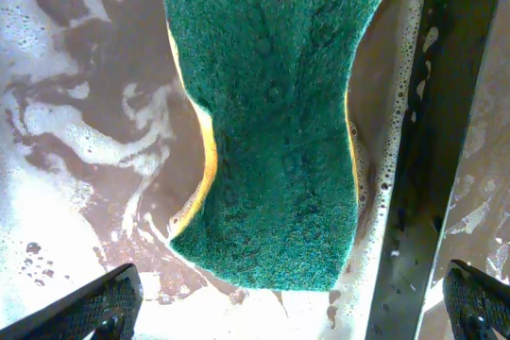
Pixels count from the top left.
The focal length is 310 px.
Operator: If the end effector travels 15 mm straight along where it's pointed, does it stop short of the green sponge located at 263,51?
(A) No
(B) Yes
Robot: B
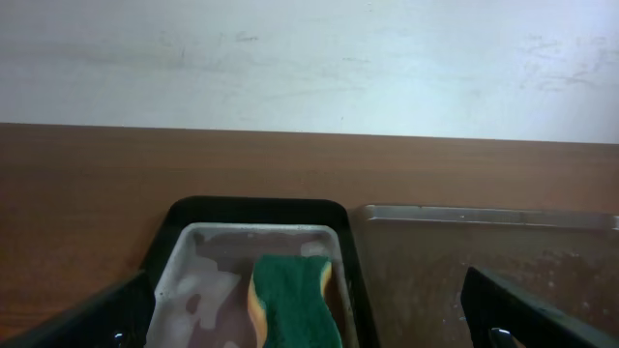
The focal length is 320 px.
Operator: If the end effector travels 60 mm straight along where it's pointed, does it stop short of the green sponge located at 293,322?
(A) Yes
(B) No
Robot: A
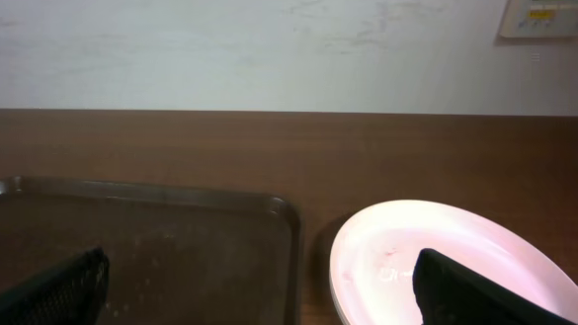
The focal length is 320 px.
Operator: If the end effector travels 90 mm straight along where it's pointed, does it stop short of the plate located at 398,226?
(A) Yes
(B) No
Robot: A
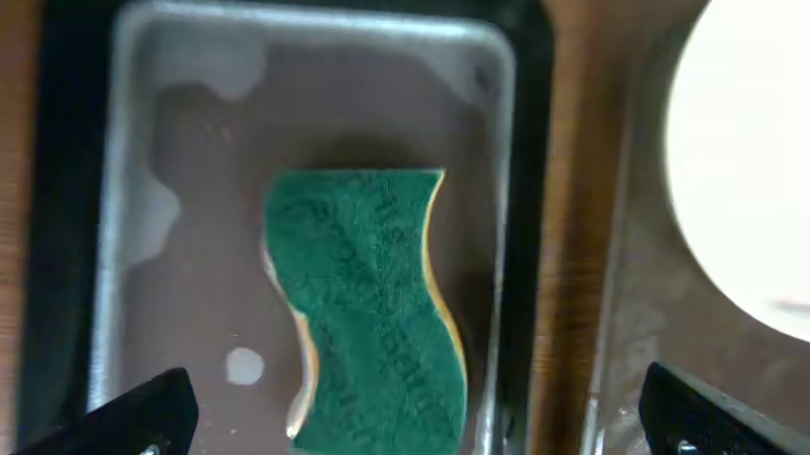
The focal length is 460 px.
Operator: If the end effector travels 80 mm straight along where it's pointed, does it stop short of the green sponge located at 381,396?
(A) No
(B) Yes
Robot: A
